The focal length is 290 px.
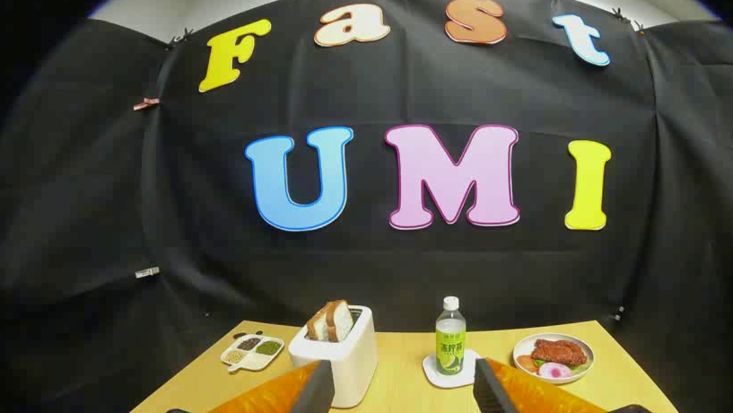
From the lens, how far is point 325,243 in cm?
83.2

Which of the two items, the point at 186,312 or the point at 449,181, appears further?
the point at 186,312

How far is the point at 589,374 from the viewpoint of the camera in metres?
0.377

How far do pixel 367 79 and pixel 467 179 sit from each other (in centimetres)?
43.4

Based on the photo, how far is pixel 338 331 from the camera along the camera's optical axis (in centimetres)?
49.3

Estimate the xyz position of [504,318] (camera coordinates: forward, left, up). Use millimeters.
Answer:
(751, -412, -377)

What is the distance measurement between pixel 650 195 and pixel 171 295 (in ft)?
5.815

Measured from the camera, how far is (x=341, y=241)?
0.823m

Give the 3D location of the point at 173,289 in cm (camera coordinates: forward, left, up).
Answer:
(90.1, 74.8, -31.4)

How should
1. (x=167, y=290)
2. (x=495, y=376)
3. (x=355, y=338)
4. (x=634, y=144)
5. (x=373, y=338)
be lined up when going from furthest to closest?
(x=167, y=290)
(x=634, y=144)
(x=373, y=338)
(x=355, y=338)
(x=495, y=376)

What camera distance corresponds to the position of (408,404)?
0.427 m

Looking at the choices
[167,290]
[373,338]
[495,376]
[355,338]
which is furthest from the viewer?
[167,290]

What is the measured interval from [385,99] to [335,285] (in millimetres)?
626

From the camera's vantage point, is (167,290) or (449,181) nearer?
(449,181)

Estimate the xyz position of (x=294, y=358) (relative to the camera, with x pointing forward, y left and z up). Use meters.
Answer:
(0.428, 0.133, -0.288)

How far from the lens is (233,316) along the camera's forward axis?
93.2 centimetres

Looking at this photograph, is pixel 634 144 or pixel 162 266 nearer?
pixel 634 144

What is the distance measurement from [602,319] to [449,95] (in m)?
0.981

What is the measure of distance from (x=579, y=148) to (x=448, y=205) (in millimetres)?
456

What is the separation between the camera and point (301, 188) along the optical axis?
2.728 feet

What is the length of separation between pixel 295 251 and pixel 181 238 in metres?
0.487

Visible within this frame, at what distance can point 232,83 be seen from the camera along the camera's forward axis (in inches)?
33.85

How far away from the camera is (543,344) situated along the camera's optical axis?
51.7 centimetres
